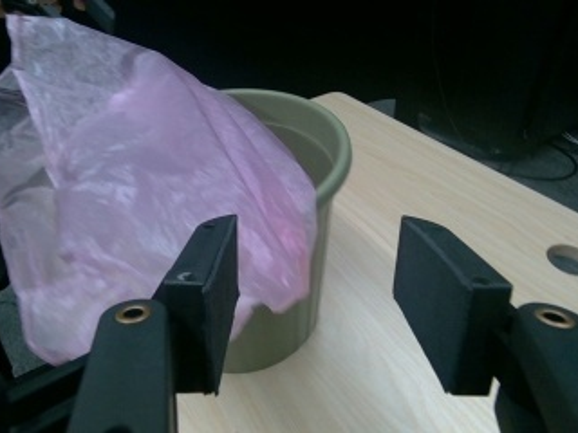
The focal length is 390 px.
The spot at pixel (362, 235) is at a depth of 50.2cm.
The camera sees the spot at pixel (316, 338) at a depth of 39.6cm.
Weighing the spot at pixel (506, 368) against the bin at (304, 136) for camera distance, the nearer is the spot at pixel (506, 368).
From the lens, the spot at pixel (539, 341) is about 6.0cm away.
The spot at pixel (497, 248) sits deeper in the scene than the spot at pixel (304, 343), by 8.2cm.
